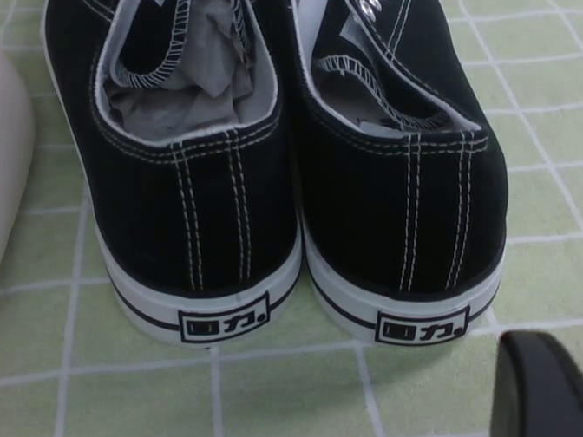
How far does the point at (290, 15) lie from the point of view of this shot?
23.8 centimeters

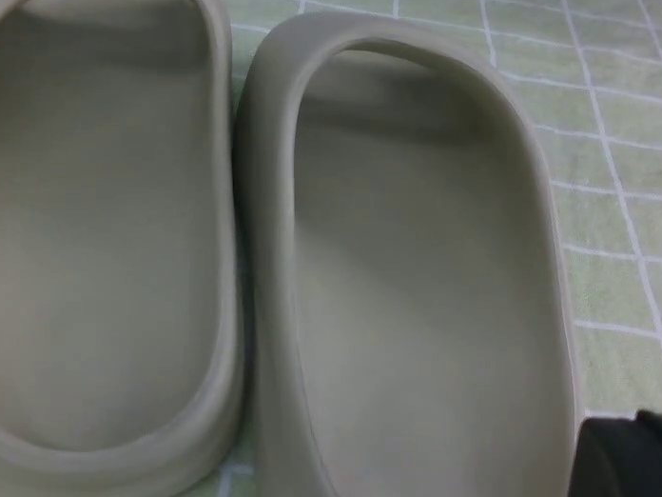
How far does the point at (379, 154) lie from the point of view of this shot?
31.7 centimeters

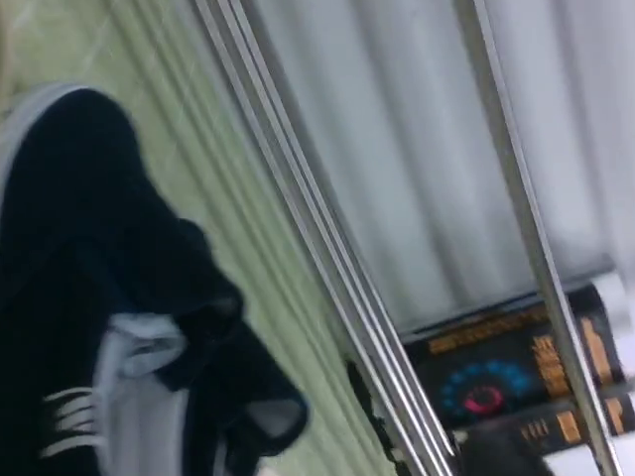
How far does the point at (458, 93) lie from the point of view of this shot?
83.3 centimeters

